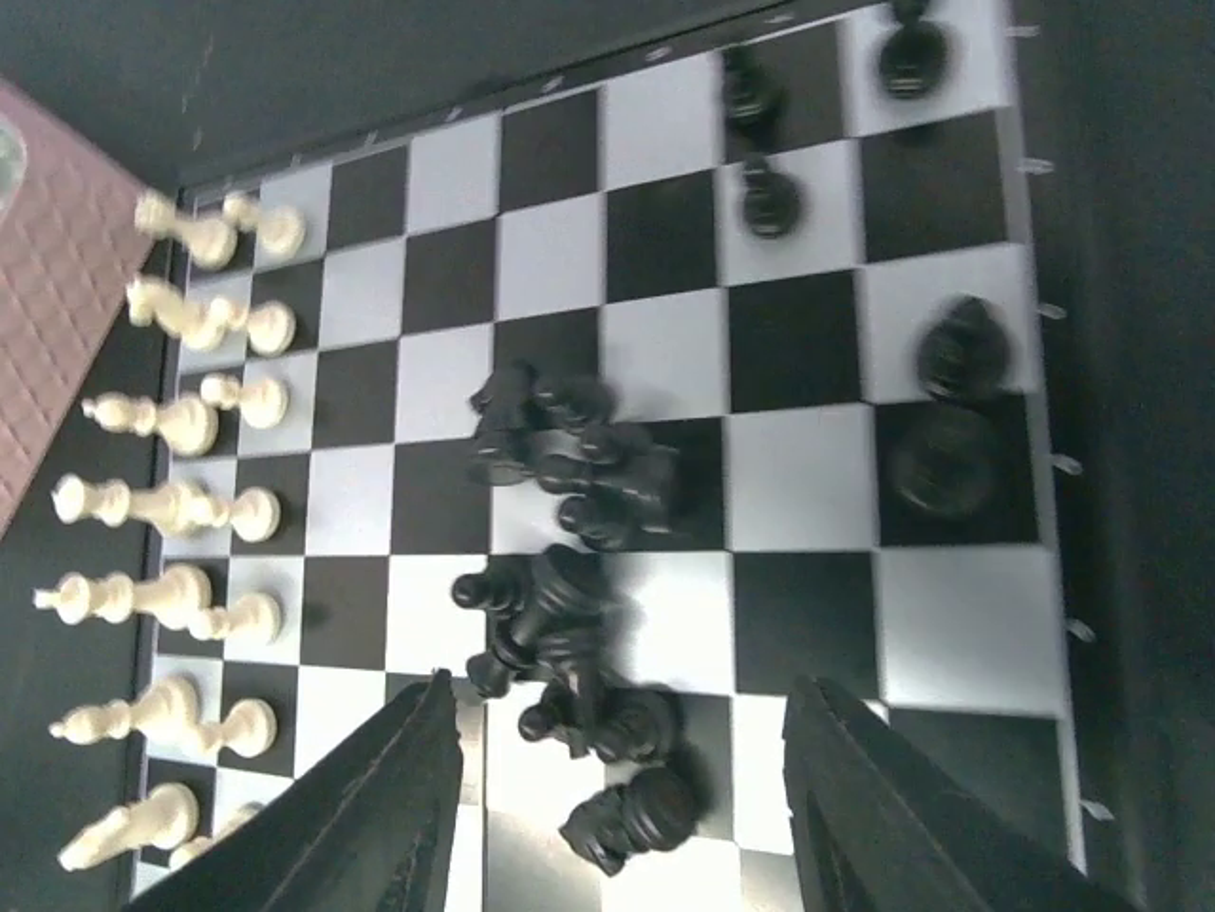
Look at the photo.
Along whichever side is longest, how long is the black chessman at (648,816)? Tell me briefly.
It's 31 mm long.

What's the minimum gripper opening that fits around the pawn at (773,194)? Tell me briefly.
Roughly 13 mm.

What is the true 3D distance from the black chessman at (648,816) to the board at (551,223)? Tell me briefly.
Straight line: 148 mm.

Determine the physical width of the black chessman at (648,816). Tell me briefly.
Around 14 mm across.

